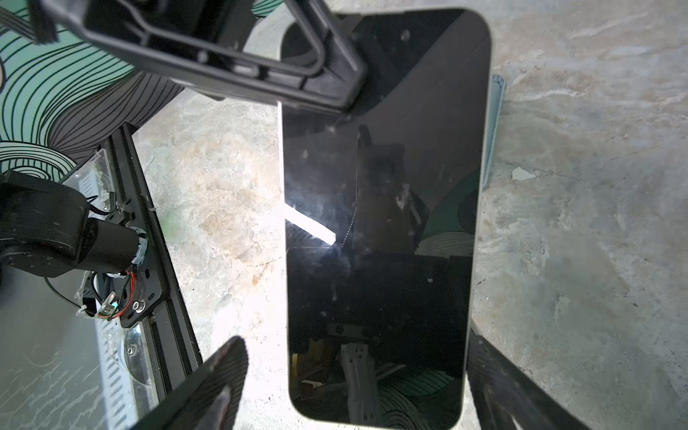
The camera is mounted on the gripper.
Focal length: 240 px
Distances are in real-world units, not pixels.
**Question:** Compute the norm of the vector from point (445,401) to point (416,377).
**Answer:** distance from point (445,401) to point (416,377) is roughly 1.4 centimetres

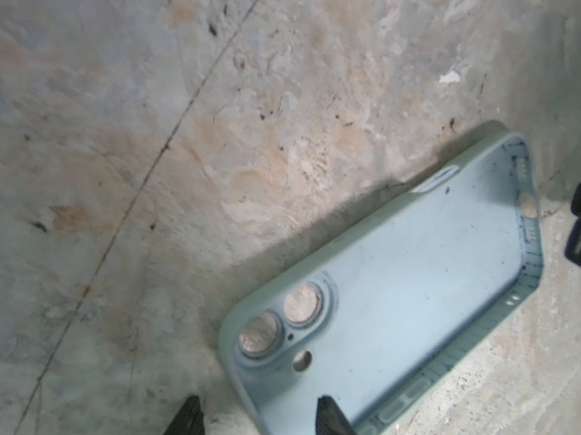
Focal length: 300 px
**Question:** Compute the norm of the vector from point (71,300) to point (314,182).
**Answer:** distance from point (71,300) to point (314,182) is roughly 7.9 centimetres

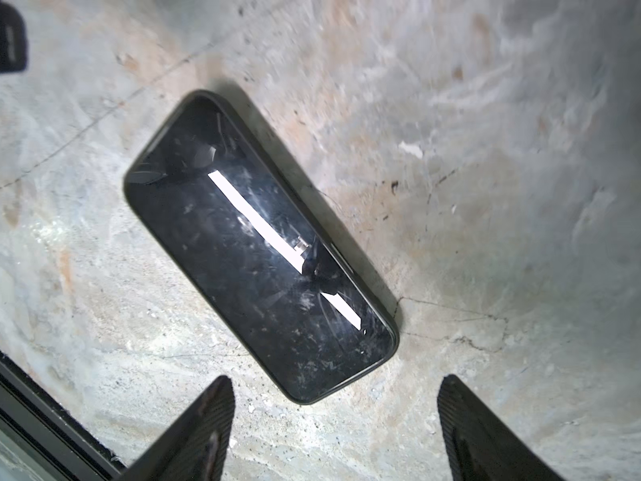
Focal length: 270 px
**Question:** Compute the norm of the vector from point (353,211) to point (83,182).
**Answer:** distance from point (353,211) to point (83,182) is roughly 15.3 centimetres

